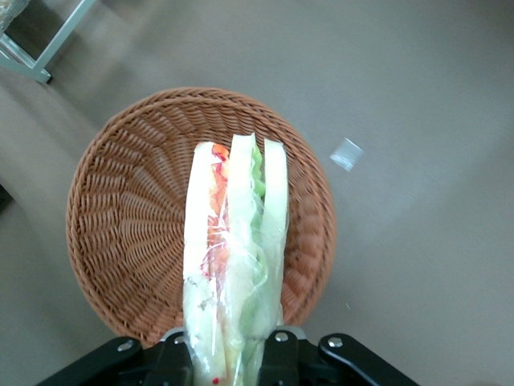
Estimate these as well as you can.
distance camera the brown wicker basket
38.1 centimetres
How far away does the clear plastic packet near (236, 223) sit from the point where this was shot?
13.1 centimetres
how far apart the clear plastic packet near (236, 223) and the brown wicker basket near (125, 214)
29.4 centimetres
